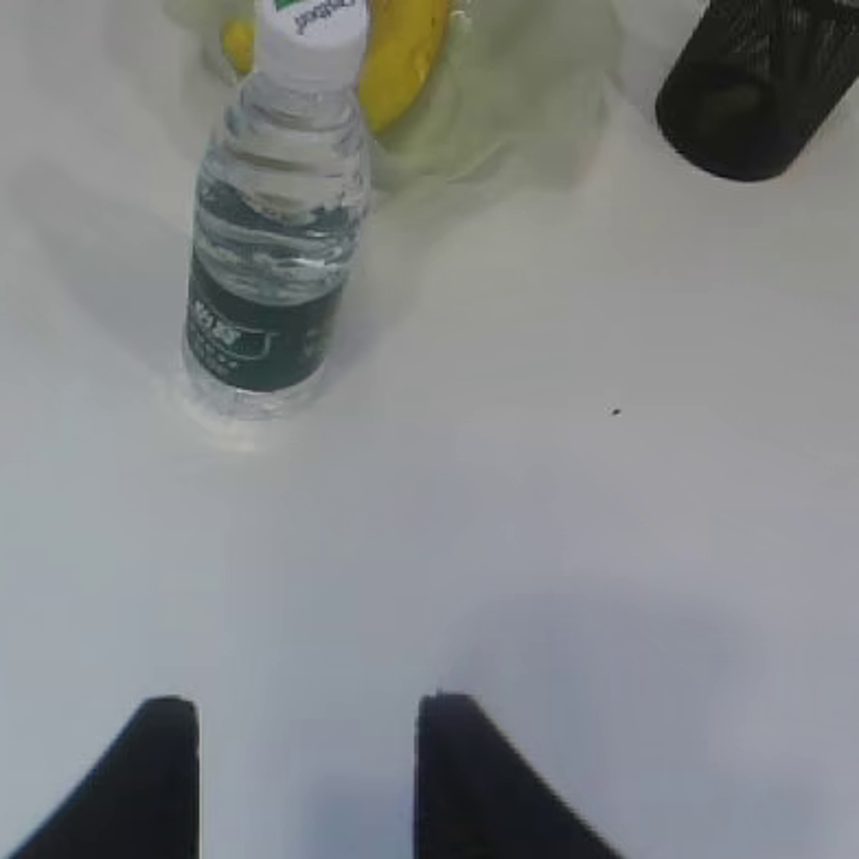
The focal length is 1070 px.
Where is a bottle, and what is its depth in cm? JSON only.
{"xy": [279, 242], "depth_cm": 35.1}
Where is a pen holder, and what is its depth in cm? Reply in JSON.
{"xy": [772, 77], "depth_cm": 50.9}
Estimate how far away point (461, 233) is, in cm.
51.0
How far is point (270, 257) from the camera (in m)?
0.36
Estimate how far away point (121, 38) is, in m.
0.53
